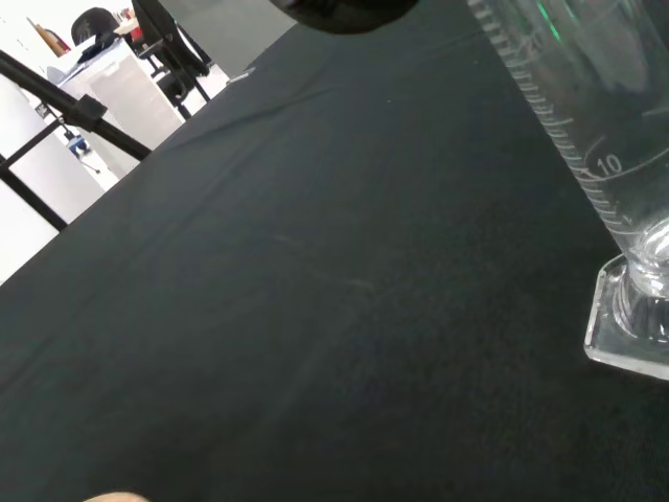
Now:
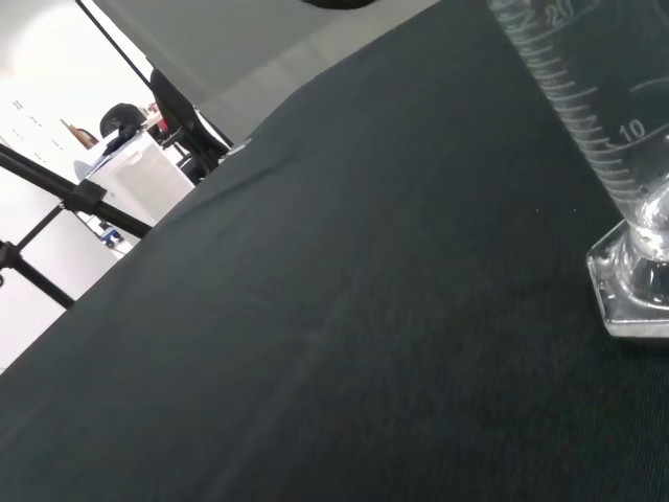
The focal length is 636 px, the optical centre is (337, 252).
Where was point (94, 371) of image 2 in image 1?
[116, 288]
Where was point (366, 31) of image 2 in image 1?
out of view
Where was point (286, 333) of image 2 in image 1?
[325, 269]
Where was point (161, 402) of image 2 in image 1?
[199, 322]
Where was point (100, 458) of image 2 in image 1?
[143, 369]
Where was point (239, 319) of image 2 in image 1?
[272, 252]
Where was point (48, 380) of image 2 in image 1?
[63, 292]
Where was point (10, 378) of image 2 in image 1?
[16, 287]
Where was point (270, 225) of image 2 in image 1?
[291, 162]
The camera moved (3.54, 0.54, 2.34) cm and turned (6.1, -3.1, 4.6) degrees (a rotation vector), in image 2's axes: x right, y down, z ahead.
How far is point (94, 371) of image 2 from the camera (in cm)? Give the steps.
In image 1: (116, 288)
Lens distortion: small
With the camera's turn undone = (116, 288) rotated by (-6.1, 3.1, -4.6) degrees = (158, 372)
Shift in x = 158 - 94 = 64 px
Pixels from centre = 158 - 337 = -179 px
Depth = (focal length * move right - pixels from centre * move ahead) / shift = (636 * 3.54 - (-179) * 2.34) / 64 = (2251.44 - (-418.86)) / 64 = 2670.3 / 64 = 41.7 cm
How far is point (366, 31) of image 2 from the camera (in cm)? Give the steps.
In image 1: out of view, so can't triangulate
Depth by eye ~ 174.0 cm
